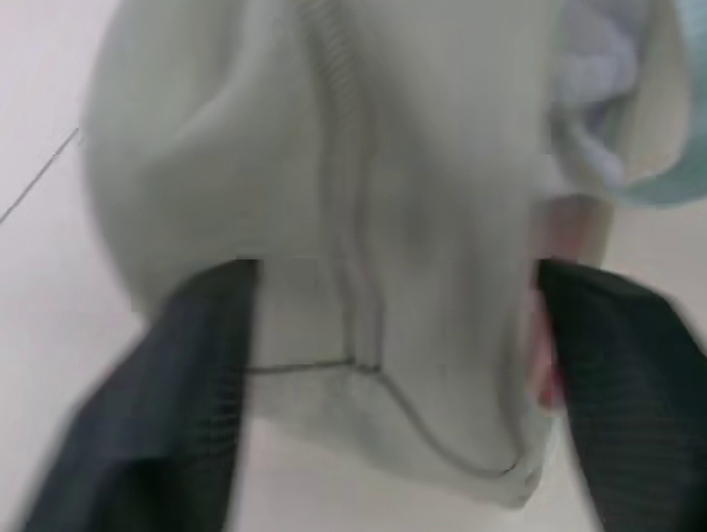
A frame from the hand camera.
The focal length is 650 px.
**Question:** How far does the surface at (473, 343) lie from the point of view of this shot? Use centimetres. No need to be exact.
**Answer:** 11

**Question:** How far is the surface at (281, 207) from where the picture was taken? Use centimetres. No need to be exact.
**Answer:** 10

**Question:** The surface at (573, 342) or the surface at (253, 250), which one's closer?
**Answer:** surface at (573, 342)

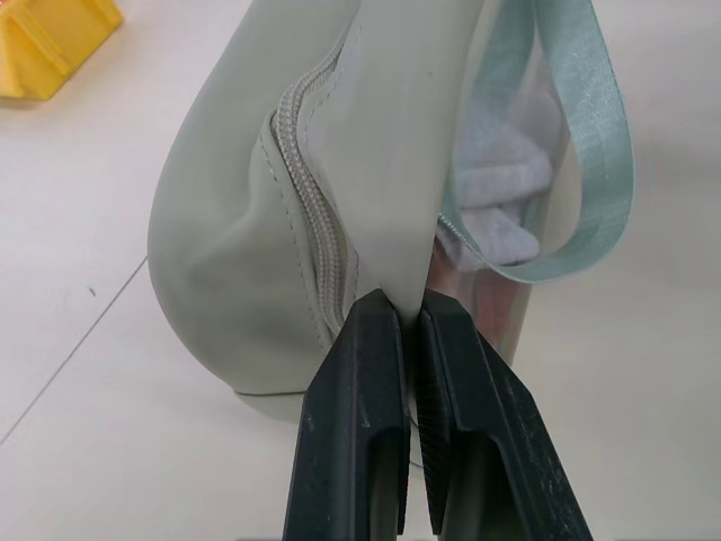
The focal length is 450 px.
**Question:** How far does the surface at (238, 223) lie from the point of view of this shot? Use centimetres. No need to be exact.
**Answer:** 10

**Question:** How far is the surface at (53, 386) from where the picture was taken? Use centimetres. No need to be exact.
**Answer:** 26

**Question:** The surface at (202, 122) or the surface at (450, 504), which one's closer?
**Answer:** surface at (450, 504)

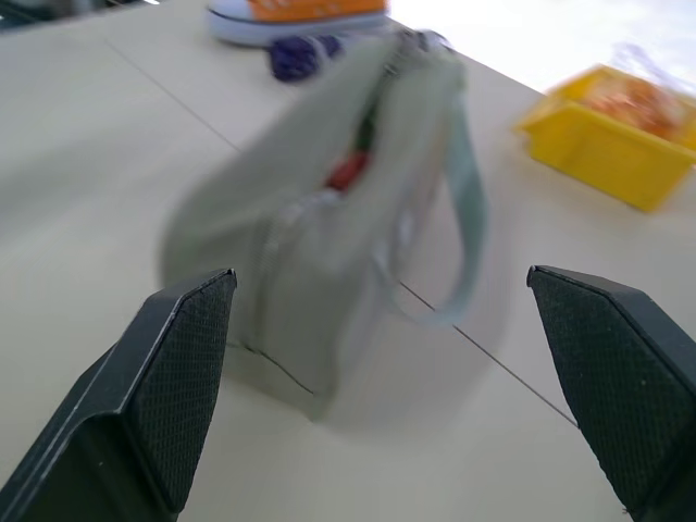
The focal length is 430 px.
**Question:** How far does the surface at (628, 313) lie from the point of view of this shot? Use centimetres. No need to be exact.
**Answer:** 7

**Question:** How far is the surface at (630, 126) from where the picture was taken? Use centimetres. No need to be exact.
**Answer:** 41

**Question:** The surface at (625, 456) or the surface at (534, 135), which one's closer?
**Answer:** surface at (625, 456)

